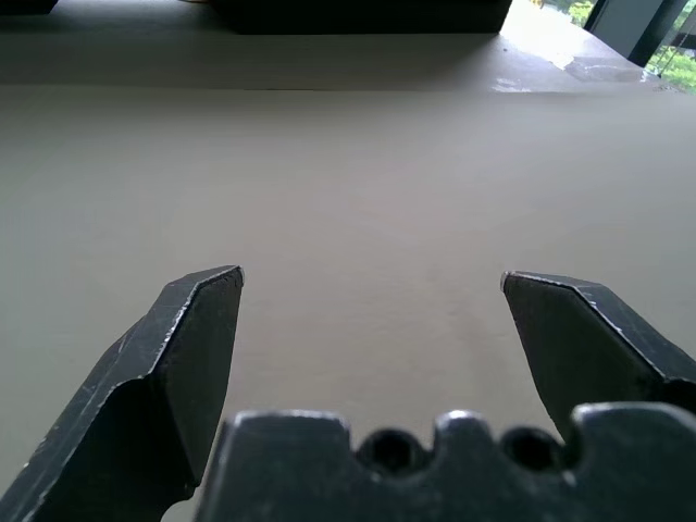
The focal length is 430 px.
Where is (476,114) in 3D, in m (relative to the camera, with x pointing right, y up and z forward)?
(0.095, 0.103, 0.303)

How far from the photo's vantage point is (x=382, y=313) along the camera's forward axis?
0.17m

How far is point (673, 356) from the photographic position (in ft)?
0.20

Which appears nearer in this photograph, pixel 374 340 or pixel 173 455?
pixel 173 455

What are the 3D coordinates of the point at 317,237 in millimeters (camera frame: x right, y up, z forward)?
(-12, 10, 195)

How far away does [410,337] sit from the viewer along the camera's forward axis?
157mm

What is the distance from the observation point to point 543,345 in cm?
8.7

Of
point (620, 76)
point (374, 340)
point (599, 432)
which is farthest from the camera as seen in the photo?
point (620, 76)

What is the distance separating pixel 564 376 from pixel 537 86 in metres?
0.34

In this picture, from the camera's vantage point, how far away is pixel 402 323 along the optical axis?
0.532ft

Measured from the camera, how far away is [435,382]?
0.470ft

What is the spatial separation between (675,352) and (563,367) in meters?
0.02

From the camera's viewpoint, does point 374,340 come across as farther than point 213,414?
Yes

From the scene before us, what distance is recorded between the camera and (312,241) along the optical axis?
0.19 meters

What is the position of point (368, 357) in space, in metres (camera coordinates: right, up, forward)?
(0.009, -0.034, 0.150)

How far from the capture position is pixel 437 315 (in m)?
0.17

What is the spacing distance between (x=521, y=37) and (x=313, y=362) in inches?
17.30

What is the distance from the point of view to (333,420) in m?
0.06

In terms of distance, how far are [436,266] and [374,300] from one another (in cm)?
3.5

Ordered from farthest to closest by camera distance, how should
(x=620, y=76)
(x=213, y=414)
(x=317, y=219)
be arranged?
(x=620, y=76)
(x=317, y=219)
(x=213, y=414)

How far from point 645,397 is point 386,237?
0.14 metres

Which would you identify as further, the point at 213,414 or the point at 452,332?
the point at 452,332
